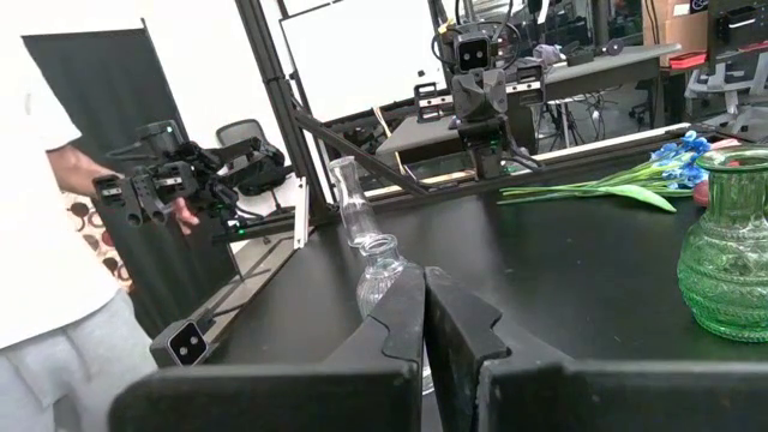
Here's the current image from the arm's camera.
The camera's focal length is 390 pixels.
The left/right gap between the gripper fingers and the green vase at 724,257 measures 22.1 centimeters to the right.
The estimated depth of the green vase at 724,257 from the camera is 26.9 centimeters.
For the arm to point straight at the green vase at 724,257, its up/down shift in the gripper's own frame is 6.5 centimeters down.
